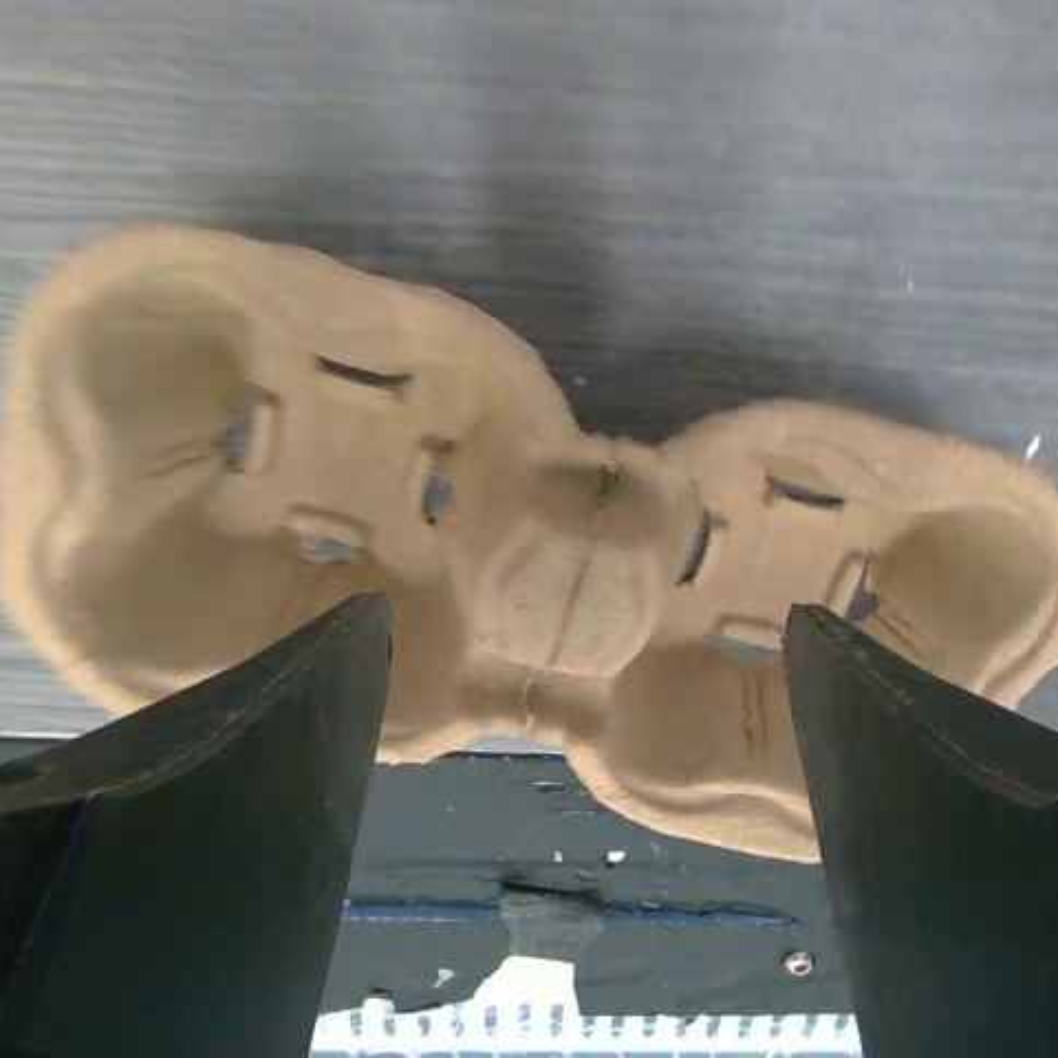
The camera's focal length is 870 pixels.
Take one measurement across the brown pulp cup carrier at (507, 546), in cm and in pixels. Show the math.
Actual size: about 20.6 cm
Endpoints: (0, 432), (1049, 668)
Size in the image = sqrt((1049 - 0)^2 + (668 - 432)^2) = 1075 px
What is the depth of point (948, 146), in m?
0.18
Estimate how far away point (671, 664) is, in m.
0.21
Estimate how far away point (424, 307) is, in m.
0.16
